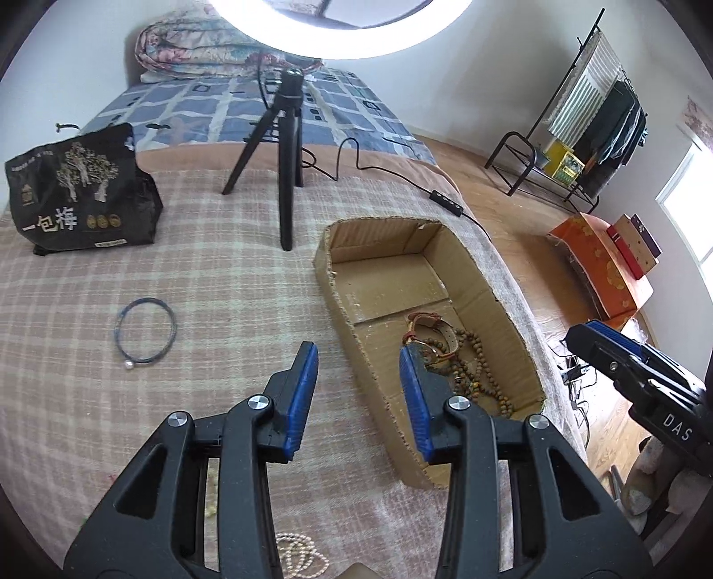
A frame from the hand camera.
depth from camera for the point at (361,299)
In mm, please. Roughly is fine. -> 294 millimeters, roughly.
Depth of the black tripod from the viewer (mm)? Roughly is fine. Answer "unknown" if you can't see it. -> Looks like 264 millimeters.
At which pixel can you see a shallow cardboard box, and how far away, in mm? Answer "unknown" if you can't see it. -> (328,267), 233 millimeters
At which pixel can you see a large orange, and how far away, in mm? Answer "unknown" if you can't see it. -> unknown
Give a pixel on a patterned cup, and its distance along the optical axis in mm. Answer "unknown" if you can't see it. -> unknown
